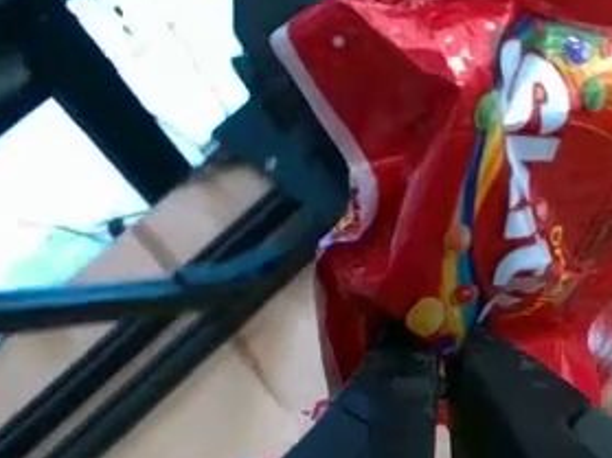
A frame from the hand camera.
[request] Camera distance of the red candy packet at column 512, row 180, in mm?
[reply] 97 mm
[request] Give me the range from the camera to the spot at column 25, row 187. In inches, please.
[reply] 103.0 in
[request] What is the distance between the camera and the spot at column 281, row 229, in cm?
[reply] 57.0 cm
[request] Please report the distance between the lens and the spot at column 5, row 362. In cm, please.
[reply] 61.4 cm
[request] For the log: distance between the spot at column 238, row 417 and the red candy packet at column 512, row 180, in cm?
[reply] 41.6 cm
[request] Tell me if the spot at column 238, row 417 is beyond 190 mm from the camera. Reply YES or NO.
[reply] YES
